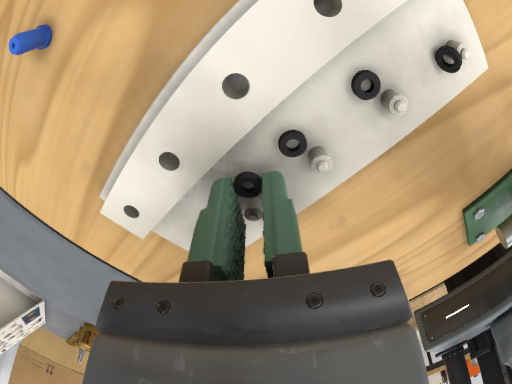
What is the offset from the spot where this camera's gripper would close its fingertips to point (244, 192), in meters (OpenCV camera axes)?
(-0.004, -0.005, -0.011)

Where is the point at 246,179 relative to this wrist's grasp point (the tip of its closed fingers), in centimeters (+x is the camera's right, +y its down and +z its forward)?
(-0.3, -1.2, -1.6)

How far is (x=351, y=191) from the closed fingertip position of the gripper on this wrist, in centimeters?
6.6

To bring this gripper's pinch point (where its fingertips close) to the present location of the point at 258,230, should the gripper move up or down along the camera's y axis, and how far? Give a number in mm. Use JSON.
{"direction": "down", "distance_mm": 21}

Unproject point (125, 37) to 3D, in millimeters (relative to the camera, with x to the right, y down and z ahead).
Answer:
(-63, -75, 88)

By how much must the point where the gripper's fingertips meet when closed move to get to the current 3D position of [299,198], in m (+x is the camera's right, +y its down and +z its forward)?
(0.028, -0.002, 0.016)

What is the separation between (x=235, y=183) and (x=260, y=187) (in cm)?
1.2

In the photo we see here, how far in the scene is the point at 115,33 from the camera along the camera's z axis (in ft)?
0.280

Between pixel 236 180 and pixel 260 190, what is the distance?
0.042 feet

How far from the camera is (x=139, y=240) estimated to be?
0.183m

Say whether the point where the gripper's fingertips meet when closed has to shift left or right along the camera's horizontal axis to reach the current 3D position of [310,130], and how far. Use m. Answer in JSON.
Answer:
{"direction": "right", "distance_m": 0.029}

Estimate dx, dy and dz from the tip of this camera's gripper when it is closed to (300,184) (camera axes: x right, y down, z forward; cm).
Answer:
(2.8, -1.0, 0.9)

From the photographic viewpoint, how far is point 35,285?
0.991ft

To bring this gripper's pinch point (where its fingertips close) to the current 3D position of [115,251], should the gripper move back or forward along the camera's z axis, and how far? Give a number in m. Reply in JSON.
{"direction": "forward", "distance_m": 0.065}

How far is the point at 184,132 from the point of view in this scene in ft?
0.339

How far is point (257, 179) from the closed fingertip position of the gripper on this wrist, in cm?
2.0

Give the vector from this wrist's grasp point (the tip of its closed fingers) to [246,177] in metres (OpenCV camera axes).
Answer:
(-0.003, -0.012, -0.017)

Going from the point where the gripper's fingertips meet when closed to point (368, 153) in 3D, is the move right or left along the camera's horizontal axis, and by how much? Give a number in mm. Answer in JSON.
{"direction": "right", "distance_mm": 65}

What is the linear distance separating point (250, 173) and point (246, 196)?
0.013 metres

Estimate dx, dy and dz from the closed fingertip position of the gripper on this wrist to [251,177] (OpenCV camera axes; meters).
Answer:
(-0.001, -0.012, -0.017)
